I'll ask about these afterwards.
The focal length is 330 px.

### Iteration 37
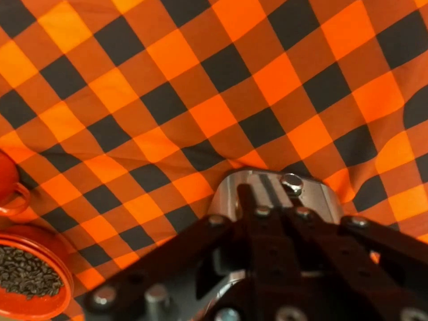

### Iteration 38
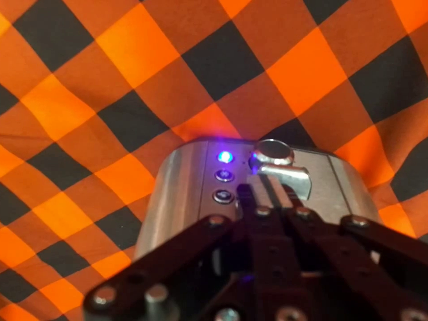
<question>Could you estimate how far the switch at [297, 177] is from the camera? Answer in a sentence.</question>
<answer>In this image, the depth of the switch at [297, 177] is roughly 18.4 centimeters.</answer>
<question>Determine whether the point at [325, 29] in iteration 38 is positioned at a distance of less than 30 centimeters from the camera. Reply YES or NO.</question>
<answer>YES</answer>
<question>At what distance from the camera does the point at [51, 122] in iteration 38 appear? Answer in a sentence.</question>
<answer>The depth of the point at [51, 122] in iteration 38 is 25.1 centimeters.</answer>
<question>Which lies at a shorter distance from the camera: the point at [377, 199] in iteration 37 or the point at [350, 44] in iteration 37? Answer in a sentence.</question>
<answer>The nearer to the camera, of the point at [377, 199] in iteration 37 and the point at [350, 44] in iteration 37, is the point at [350, 44] in iteration 37.</answer>
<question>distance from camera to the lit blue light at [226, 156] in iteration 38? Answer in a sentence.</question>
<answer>The lit blue light at [226, 156] in iteration 38 is at a depth of 20.6 centimeters.</answer>
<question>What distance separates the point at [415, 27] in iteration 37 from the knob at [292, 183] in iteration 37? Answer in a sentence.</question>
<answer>The estimated distance from the knob at [292, 183] in iteration 37 to the point at [415, 27] in iteration 37 is 18.9 centimeters.</answer>
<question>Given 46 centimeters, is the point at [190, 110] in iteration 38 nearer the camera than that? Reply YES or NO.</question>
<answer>YES</answer>
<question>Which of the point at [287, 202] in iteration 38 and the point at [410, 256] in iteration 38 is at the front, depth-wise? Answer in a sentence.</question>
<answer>Between the point at [410, 256] in iteration 38 and the point at [287, 202] in iteration 38, the nearer to the camera turns out to be the point at [410, 256] in iteration 38.</answer>
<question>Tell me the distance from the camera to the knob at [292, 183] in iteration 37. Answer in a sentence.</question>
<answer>The z-distance from the camera to the knob at [292, 183] in iteration 37 is 35.5 centimeters.</answer>
